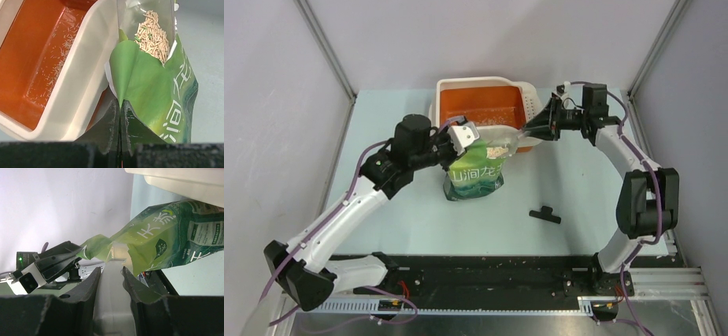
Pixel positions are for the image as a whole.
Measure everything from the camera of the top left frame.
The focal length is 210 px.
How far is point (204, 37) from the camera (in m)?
0.424
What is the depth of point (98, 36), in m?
0.354
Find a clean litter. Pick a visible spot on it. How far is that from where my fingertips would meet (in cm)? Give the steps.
Where the fingertips would meet: pixel (120, 101), depth ≈ 14.9 cm
Clean litter: pixel (153, 37), depth ≈ 20.8 cm
Forward = object depth - fingertip depth = 20.8 - 14.9 = 5.9 cm
Right of the fingertips ≈ 3.2 cm
Down from the fingertips ≈ -5.6 cm
Straight-line distance = √(forward² + right² + down²) = √(5.9² + 3.2² + (-5.6)²) = 8.7 cm
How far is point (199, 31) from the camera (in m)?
0.431
